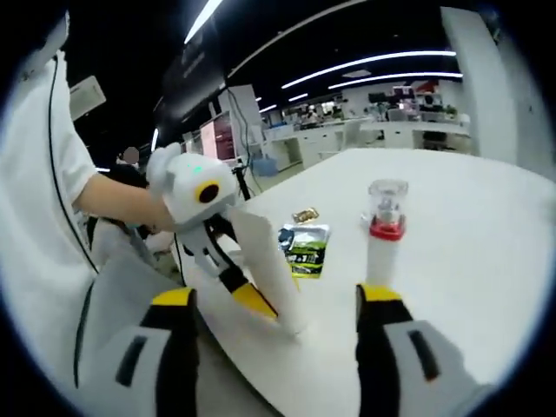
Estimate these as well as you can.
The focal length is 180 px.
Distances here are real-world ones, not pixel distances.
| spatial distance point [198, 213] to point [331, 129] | 273 cm |
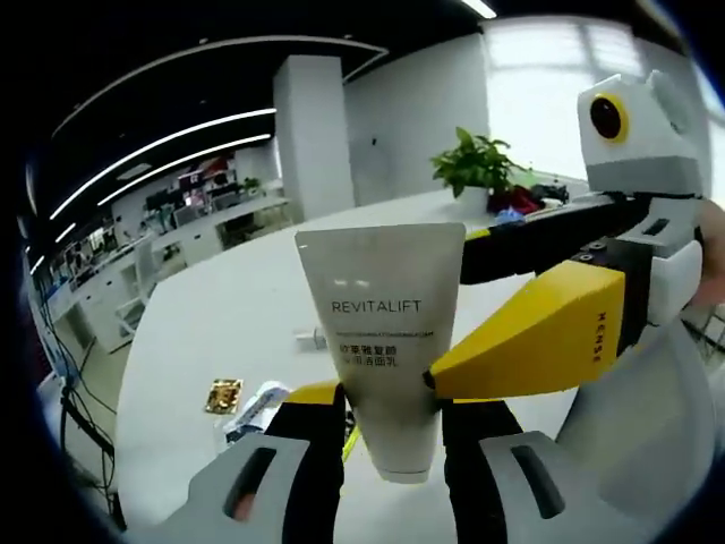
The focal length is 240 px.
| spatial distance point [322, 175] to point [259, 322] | 257 cm |
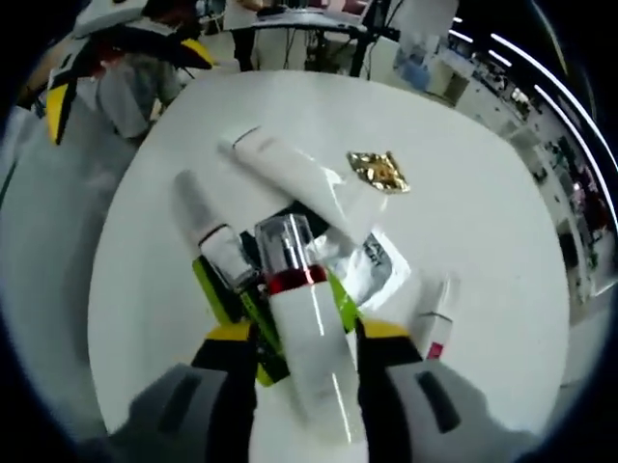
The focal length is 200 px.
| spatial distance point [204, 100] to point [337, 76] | 29 cm |
